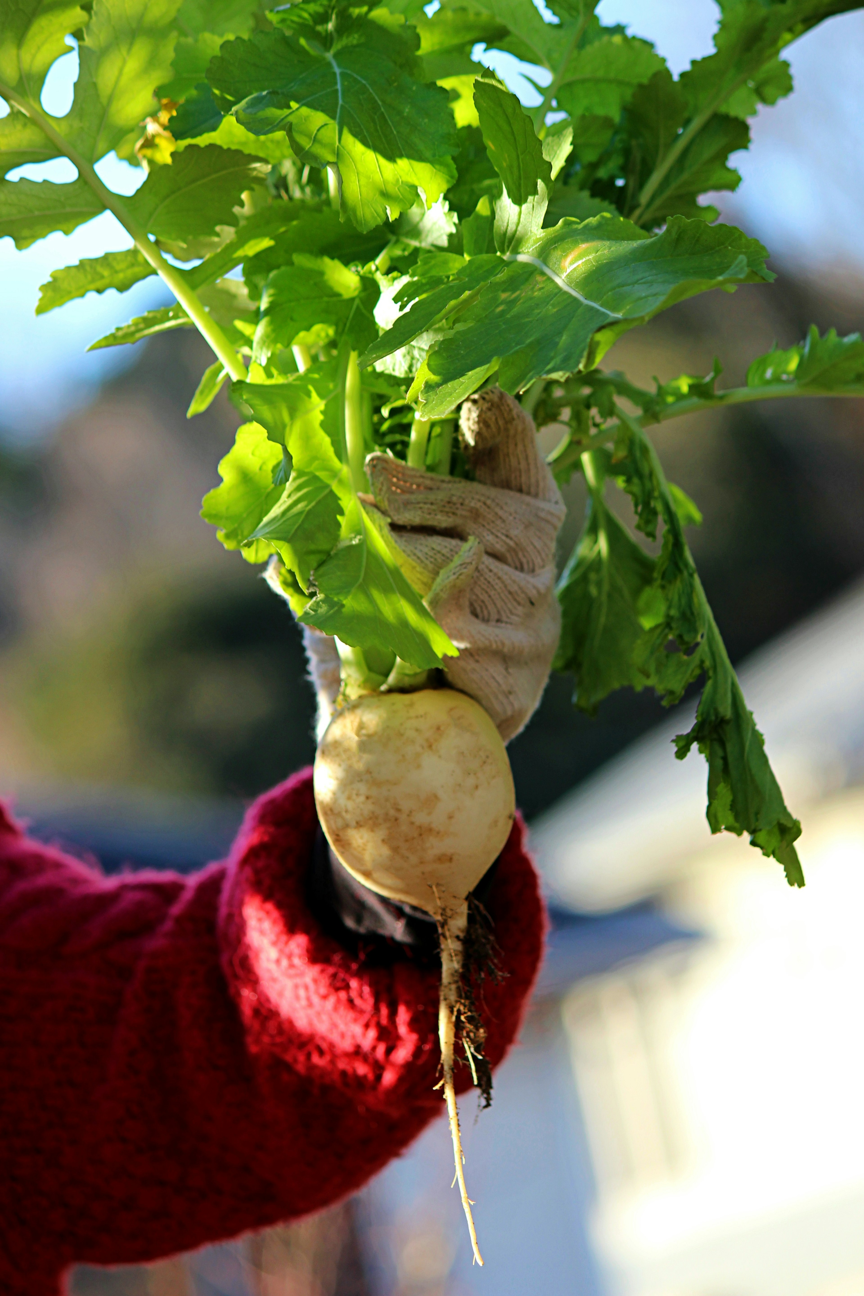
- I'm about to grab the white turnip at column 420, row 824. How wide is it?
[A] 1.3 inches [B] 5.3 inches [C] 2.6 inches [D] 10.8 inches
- C
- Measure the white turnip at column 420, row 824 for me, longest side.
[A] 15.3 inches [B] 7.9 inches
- B
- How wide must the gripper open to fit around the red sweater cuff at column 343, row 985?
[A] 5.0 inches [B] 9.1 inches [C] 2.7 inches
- A
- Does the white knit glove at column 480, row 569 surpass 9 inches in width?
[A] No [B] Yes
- A
